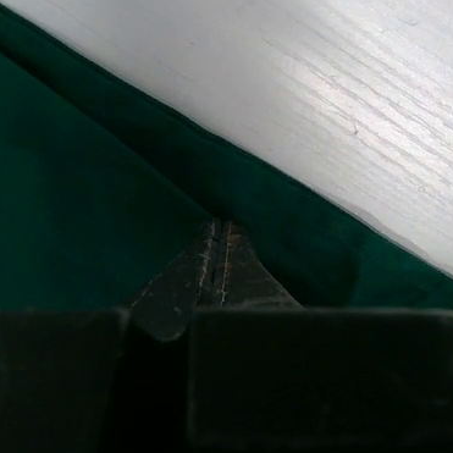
> How far apart are the fingertips and the green cloth at x=27, y=181? No need to be exact. Don't use digits.
Three inches
